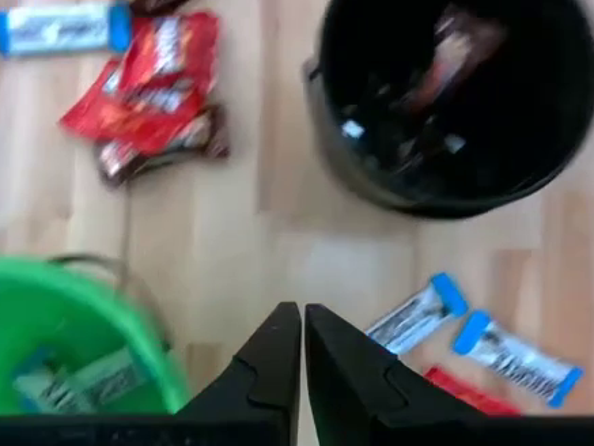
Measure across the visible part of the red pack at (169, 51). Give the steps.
Physical size ≈ 6.1 cm
Edges: (130, 50), (217, 54)
Size in pixels = √((217 − 130)² + (54 − 50)²) = 87 px
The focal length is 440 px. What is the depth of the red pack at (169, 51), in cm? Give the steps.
Distance from the camera = focal length × physical size / size in pixels = 440 × 6.1 / 87 = 30.9 cm
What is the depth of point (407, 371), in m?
0.071
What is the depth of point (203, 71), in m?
0.305
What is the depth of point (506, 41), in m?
0.265
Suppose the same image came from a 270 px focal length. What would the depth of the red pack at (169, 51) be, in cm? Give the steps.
Distance from the camera = focal length × physical size / size in pixels = 270 × 6.1 / 87 = 18.9 cm
